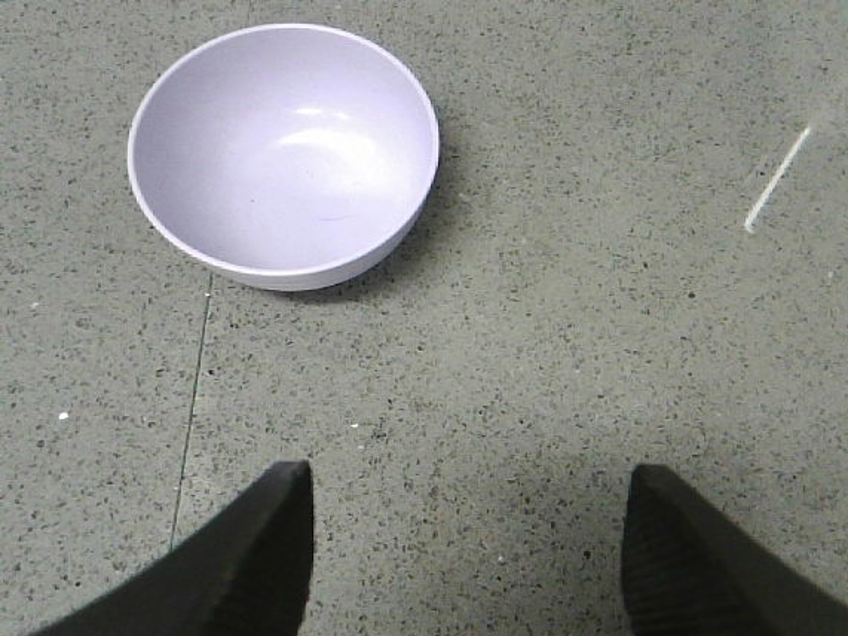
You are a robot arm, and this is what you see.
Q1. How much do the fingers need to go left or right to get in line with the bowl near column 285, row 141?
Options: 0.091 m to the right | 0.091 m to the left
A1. 0.091 m to the left

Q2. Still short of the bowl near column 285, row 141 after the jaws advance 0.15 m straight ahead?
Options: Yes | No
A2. Yes

